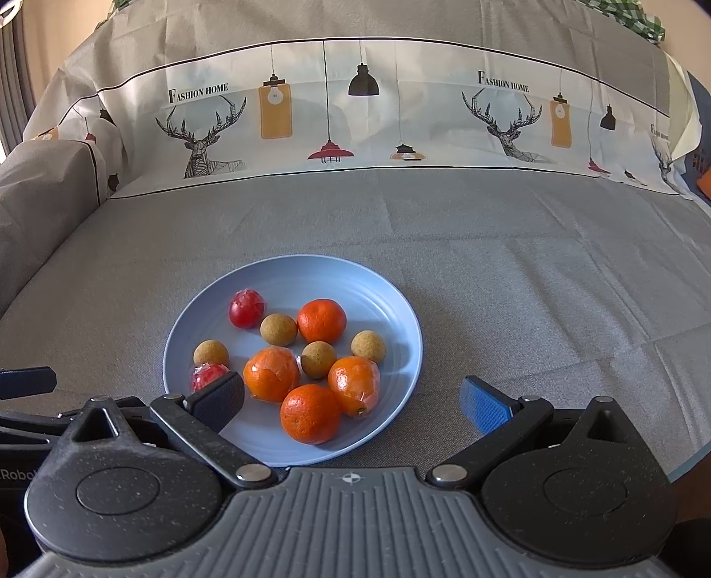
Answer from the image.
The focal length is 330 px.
| front-most of the red fruit at x=248, y=306, the blue plate | red fruit |
| width of the orange at x=309, y=412 (millimeters) | 37 |
| the orange at x=309, y=412 depth estimate (millimeters) | 187 |
